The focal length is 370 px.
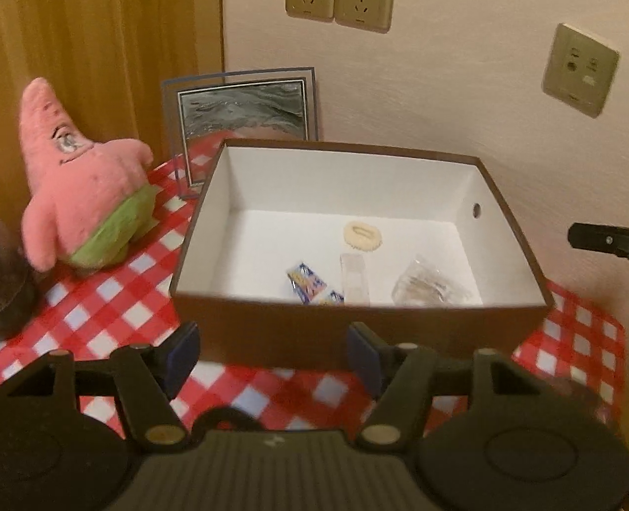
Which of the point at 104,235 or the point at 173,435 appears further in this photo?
the point at 104,235

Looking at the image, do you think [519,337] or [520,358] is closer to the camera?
[519,337]

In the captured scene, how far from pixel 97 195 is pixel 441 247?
0.434 metres

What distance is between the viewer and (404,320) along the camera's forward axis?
0.282 meters

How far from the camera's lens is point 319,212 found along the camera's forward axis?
0.511 m

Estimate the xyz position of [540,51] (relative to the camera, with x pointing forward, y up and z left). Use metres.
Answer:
(0.321, 0.226, -0.269)

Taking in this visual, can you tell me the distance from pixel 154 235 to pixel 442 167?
0.390 m

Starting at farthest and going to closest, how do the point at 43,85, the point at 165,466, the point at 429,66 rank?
the point at 429,66 > the point at 43,85 > the point at 165,466

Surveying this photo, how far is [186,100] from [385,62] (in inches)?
10.79

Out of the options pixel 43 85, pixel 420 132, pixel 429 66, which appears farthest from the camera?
pixel 420 132

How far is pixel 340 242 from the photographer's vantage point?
0.481 meters

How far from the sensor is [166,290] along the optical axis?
40.3 centimetres

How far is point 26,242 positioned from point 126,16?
1.088ft

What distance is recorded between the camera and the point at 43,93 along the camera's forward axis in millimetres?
316

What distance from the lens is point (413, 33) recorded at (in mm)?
399

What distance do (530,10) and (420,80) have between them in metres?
0.181

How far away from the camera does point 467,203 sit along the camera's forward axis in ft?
1.563

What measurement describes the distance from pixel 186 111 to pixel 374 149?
0.254m

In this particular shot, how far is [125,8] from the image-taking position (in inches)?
14.73

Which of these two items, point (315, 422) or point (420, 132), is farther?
point (420, 132)

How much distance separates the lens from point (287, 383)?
343mm

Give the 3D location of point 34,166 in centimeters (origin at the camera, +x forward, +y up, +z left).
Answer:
(33.1, 10.2, 32.1)

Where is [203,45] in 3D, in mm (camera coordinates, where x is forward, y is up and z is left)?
(529, 352, 178)
